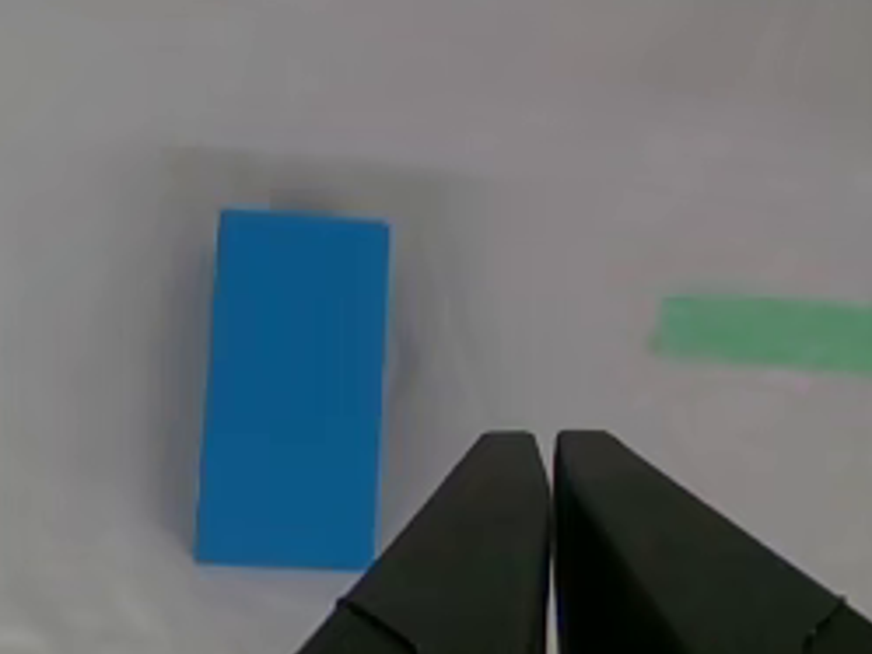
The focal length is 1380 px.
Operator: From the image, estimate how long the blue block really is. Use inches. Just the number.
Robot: 3.1
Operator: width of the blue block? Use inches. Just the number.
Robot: 1.6
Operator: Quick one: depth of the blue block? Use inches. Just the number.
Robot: 12.5
